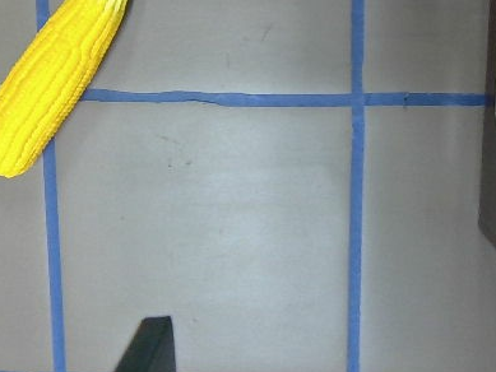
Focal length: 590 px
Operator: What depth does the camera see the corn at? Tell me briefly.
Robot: Estimated at 41.5 centimeters.
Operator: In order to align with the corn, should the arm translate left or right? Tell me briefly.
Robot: Going by the photo, left.
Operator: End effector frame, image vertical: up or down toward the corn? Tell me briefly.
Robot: Shift up.
